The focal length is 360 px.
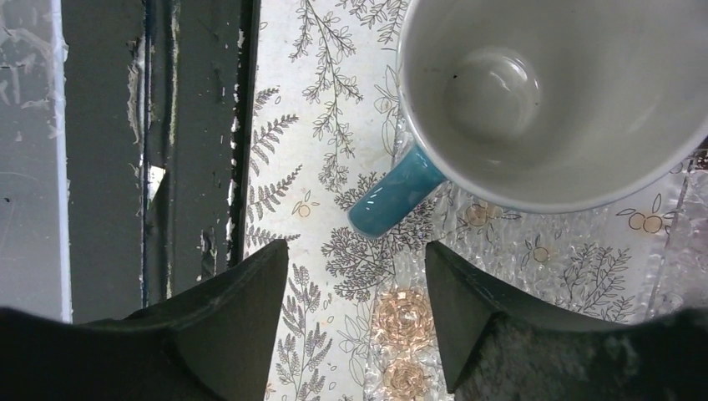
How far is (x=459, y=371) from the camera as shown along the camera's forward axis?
0.102 m

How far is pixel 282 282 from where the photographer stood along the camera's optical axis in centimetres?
14.1

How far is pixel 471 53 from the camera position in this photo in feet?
0.609

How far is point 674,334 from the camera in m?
0.037

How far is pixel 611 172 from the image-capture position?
0.334 feet

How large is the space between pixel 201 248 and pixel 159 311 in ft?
0.562

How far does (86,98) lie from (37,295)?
0.152 m

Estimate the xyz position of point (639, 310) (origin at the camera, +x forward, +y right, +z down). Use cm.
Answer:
(19.9, 15.8, 5.9)

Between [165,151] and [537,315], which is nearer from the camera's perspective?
[537,315]

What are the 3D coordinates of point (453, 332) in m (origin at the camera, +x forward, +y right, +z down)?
(0.108, 0.029, 0.038)

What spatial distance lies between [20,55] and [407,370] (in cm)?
32.2

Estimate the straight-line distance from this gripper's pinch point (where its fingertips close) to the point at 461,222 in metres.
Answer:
0.084

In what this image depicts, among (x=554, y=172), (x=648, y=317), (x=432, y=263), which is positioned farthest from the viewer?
(x=648, y=317)

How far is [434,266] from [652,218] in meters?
0.141

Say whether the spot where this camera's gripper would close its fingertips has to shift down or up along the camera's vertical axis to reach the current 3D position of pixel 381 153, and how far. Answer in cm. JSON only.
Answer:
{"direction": "up", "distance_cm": 4.8}

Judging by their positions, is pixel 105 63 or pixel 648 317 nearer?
pixel 648 317

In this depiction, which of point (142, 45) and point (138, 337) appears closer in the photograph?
point (138, 337)

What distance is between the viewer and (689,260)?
191mm

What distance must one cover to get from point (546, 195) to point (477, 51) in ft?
0.373

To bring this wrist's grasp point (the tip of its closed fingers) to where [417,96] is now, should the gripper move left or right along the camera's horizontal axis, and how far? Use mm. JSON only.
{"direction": "right", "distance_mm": 18}

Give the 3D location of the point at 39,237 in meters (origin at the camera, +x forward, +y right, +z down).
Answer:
(0.253, -0.226, 0.023)

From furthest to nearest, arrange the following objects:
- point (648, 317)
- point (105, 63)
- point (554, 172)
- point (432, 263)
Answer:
1. point (105, 63)
2. point (648, 317)
3. point (432, 263)
4. point (554, 172)

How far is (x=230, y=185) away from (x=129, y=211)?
0.074 metres

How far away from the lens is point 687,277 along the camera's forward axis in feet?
0.632

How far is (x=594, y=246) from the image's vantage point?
19.7cm

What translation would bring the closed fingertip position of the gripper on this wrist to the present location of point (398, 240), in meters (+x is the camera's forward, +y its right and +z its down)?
(0.065, 0.025, 0.003)

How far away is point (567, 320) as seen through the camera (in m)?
0.070
